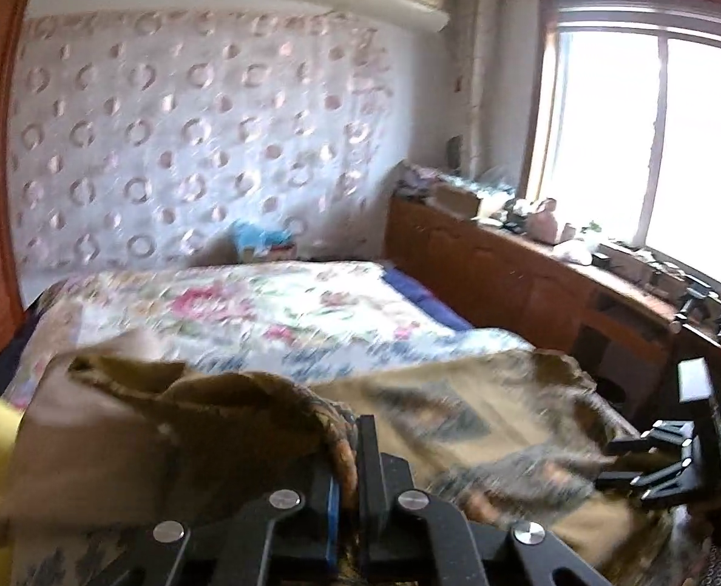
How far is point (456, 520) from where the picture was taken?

6.6 cm.

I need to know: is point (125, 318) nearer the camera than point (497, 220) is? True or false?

True.

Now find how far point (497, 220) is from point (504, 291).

42.6 cm.

